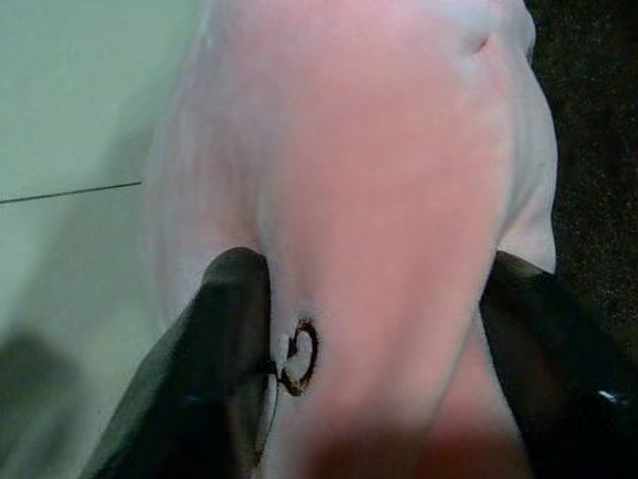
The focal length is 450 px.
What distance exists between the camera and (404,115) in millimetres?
75

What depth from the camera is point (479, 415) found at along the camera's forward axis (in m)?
0.069

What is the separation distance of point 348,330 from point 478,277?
2.2 centimetres

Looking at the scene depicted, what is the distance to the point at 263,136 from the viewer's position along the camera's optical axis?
92 mm

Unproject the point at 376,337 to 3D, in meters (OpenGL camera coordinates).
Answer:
(0.009, -0.014, -0.066)

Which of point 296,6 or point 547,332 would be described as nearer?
point 547,332

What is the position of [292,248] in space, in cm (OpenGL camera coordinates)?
(-0.5, -0.2, -7.8)

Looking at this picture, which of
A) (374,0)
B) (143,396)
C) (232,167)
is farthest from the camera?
(232,167)

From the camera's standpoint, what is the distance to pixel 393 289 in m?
0.067

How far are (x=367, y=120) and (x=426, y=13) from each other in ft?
0.081

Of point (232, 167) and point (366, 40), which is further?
point (232, 167)

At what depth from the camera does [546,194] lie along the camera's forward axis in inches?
4.00

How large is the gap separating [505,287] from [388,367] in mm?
23

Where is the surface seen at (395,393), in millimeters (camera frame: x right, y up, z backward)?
(11, -22, -64)

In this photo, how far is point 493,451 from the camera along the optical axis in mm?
67

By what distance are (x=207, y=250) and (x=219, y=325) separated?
0.182 feet

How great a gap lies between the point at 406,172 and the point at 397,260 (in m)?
0.015

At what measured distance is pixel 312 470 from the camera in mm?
66

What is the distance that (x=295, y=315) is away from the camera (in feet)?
0.244

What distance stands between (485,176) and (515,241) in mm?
22

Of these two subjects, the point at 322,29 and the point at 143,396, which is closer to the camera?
the point at 143,396

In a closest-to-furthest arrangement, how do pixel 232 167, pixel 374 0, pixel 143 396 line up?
pixel 143 396, pixel 374 0, pixel 232 167

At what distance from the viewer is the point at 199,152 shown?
0.129m
